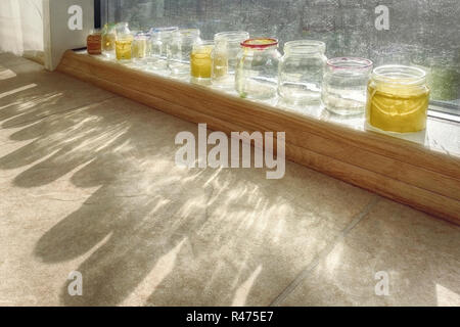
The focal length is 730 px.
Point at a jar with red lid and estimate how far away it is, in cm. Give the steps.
Pixel: (258, 68)
Edges: (254, 99), (262, 38)
Size in pixels = √((262 - 254)² + (99 - 38)²) = 62 px
True size ≈ 11.6 cm
Distance = focal length × true size / size in pixels = 730 × 11.6 / 62 = 136.6 cm
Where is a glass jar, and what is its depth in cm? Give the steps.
Pixel: (398, 99)
Edges: (397, 132), (398, 65)
Size in pixels = √((398 - 397)² + (132 - 65)²) = 67 px
True size ≈ 10.7 cm
Distance = focal length × true size / size in pixels = 730 × 10.7 / 67 = 116.6 cm
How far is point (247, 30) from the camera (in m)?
1.512
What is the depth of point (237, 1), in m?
1.513
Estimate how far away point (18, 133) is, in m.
1.405
